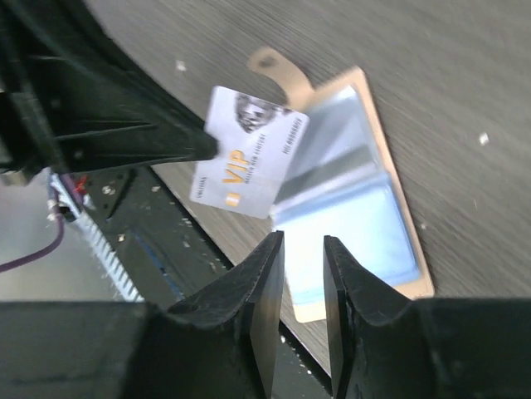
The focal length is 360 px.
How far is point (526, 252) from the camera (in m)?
0.196
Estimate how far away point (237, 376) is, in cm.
6.7
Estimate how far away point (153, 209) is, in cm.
35.7
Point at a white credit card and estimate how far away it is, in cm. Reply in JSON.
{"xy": [257, 129], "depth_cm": 21.2}
